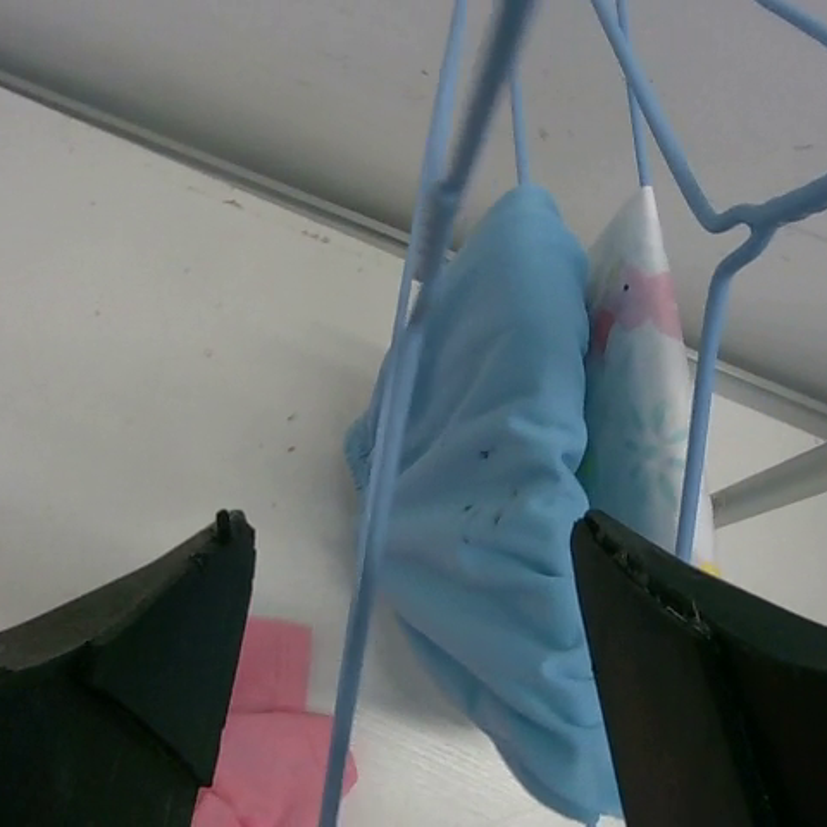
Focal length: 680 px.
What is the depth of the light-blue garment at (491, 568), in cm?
28.1
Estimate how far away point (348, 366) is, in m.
0.581
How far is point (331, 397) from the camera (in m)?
0.569
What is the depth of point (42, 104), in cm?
62.7
